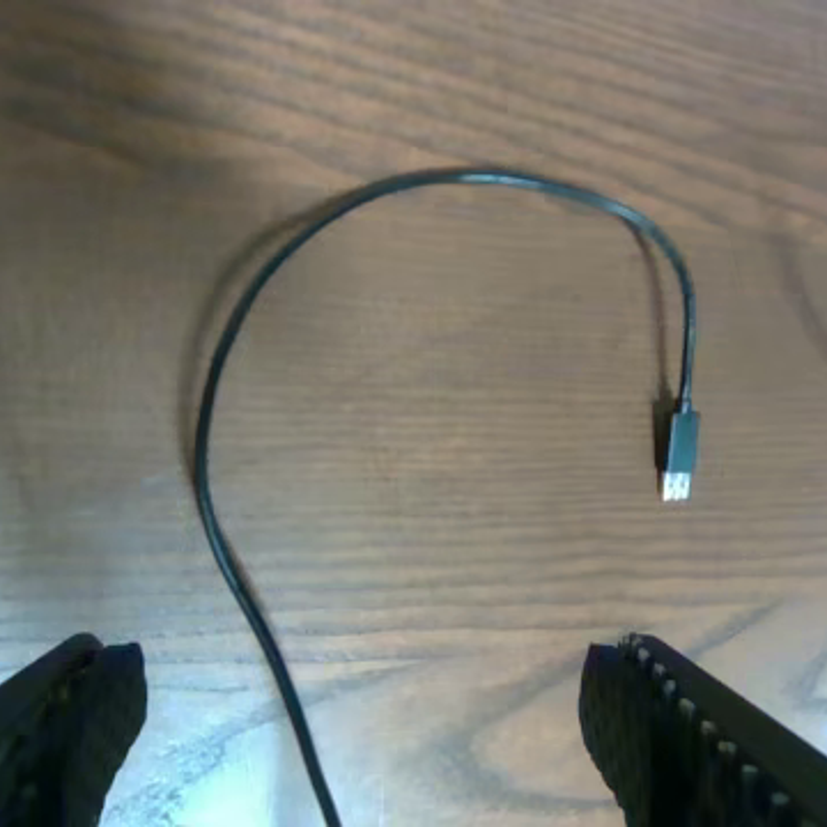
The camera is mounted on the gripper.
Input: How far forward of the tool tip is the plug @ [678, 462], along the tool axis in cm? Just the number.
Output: 21.4
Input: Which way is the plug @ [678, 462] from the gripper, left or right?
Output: right
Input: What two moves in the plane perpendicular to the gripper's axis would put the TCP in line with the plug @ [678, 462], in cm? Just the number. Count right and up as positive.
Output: (13.7, -9.0)
